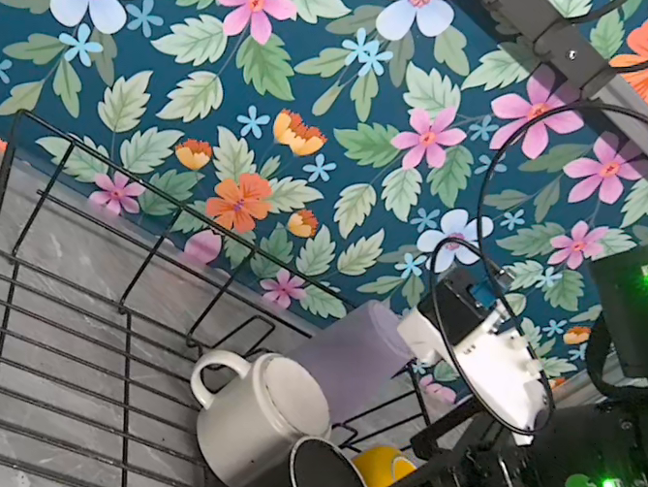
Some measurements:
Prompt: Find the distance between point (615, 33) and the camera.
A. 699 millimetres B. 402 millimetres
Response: A

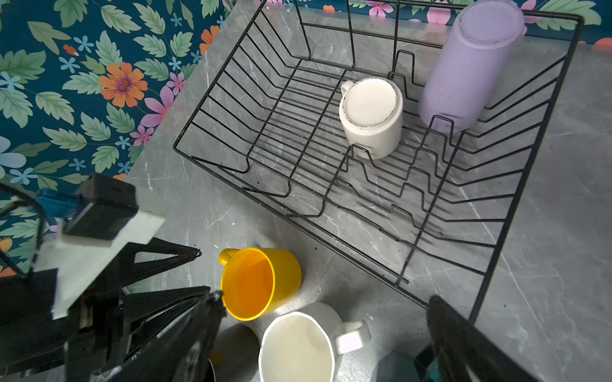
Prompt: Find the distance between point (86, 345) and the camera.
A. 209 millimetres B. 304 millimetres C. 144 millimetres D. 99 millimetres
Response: C

